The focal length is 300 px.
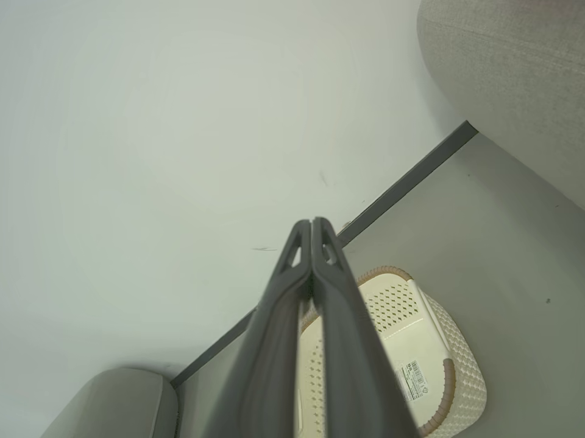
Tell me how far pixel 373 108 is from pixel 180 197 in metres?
0.427

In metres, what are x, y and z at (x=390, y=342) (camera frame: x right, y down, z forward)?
(0.177, 0.223, 0.543)

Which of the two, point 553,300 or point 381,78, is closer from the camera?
point 553,300

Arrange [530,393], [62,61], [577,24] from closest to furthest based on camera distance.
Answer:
[577,24], [530,393], [62,61]

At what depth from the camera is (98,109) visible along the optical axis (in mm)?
508

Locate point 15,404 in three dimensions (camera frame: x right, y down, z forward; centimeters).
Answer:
(-116.5, 78.4, 122.9)

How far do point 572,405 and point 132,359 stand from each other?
1.202 metres

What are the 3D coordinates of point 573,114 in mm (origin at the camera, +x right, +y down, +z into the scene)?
(192, -71, 197)

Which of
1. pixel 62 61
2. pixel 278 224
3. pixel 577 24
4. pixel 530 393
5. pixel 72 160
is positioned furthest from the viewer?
pixel 278 224

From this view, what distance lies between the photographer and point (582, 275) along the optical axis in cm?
37.4

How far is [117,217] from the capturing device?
66.6 cm

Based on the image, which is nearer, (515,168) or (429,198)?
(515,168)

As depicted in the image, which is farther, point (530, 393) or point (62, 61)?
point (62, 61)

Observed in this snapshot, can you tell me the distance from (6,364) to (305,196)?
125.8 cm

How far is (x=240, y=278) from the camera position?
0.840 meters

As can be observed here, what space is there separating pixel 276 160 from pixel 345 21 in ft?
0.860

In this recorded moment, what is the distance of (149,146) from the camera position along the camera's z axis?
1.848 ft

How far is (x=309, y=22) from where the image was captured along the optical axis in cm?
44.9

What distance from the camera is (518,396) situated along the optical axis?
37.1 cm

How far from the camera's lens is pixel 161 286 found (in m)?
0.832

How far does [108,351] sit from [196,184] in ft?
2.614

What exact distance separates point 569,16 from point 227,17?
1.339 ft

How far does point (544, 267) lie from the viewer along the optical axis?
0.413 meters
